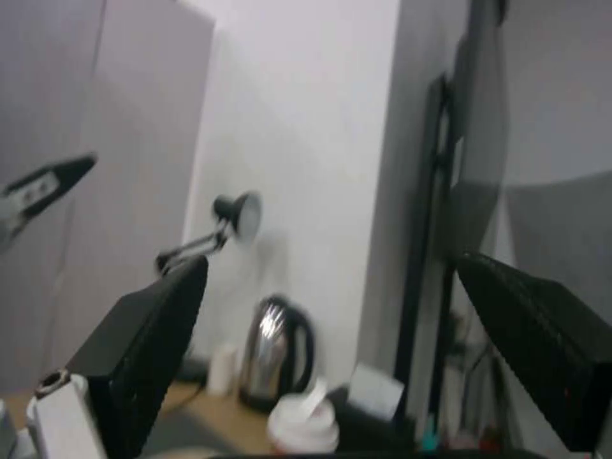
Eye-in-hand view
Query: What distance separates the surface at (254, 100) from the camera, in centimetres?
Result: The depth is 101.7 centimetres.
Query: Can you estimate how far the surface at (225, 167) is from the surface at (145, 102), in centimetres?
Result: Roughly 33.1 centimetres in a straight line.
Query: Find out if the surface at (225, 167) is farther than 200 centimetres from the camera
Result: no
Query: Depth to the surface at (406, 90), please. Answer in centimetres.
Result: Close to 81.1 centimetres.
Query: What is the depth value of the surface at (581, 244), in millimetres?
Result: That's 969 millimetres.
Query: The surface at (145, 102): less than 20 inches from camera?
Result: no
